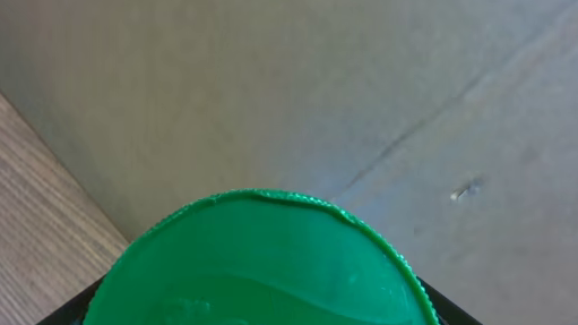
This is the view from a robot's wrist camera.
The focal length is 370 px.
quick q: the surface at column 131, row 45 under 10 centimeters from the cam? Write 1 for yes and 0 for no.
0
Which is nearer to us in this shot, the surface at column 63, row 213 or the surface at column 239, row 205? Reply in plain English.
The nearer one is the surface at column 239, row 205.
the surface at column 373, row 205 vs the surface at column 39, row 202, which is further away
Reply in plain English.
The surface at column 39, row 202, it's more distant.
